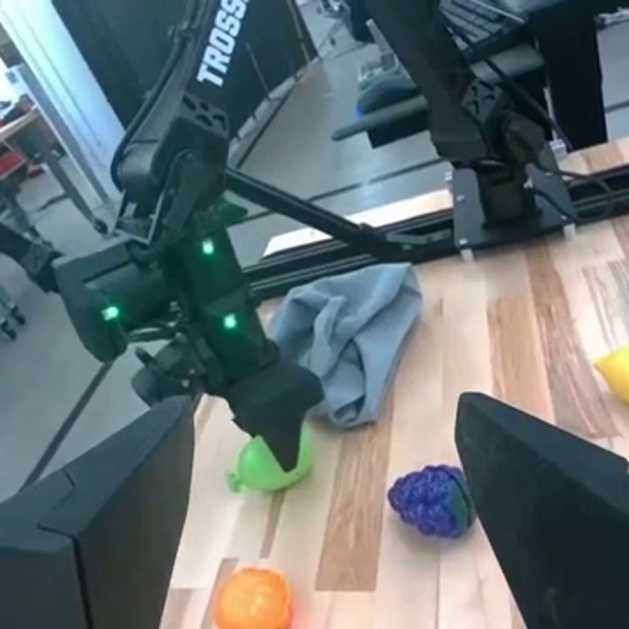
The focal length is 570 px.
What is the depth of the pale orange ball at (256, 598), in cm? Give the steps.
Actual size ≈ 5.1 cm
Opposite edges: (217, 598), (290, 598)
Apparent size = 290 - 217 = 73 px
Distance = focal length · actual size / apparent size = 570 · 5.1 / 73 = 39.8 cm
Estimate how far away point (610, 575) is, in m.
0.065
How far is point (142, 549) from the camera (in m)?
0.077
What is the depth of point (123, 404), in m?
2.440
